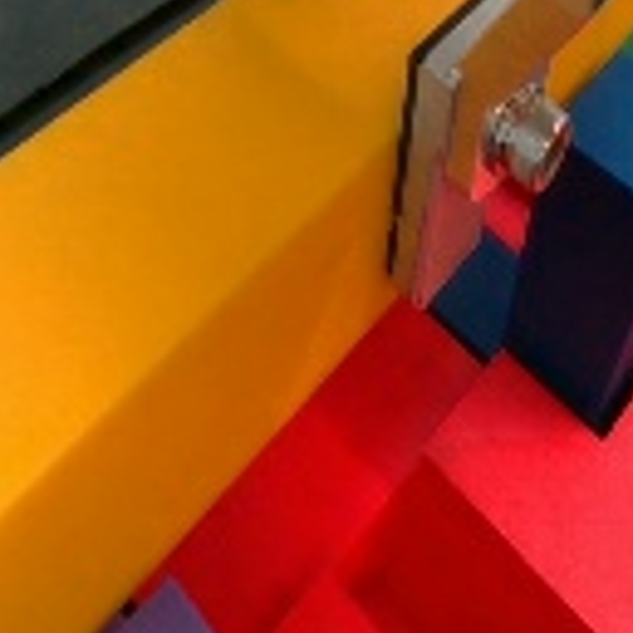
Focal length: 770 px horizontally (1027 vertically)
How much further from the lens than the surface at (130, 257) is the surface at (537, 630) in inches? Leave out the unit. -> 3.3
Tell me the distance from the viewpoint to the surface at (188, 537). I need it in inches. Leave out the unit. -> 7.5
Give me the depth of the surface at (610, 12). I need it in inches. Leave out the unit. -> 6.6
Please compute the straight-line distance between the surface at (188, 537) and the surface at (610, 12). I need it in inches. Leave out the unit. -> 5.3
How far is the surface at (291, 385) away from the surface at (630, 615) in inches? Leave out the unit. -> 3.8
